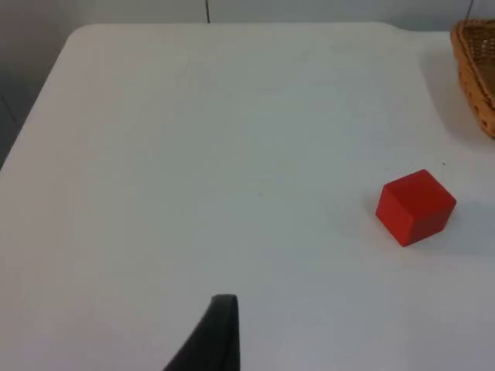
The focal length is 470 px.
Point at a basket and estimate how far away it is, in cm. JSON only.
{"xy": [472, 36], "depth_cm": 61.1}
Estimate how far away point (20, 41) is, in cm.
77.9
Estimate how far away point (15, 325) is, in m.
0.422
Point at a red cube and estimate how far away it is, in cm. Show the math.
Position in the image: (414, 209)
Endpoints: (388, 228), (441, 184)
Span in the image = √((441 − 388)² + (228 − 184)²) = 69 px
True span ≈ 6.5 cm
Depth = focal length × true span / span in the image = 470 × 6.5 / 69 = 44.3 cm
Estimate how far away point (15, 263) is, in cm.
46.3
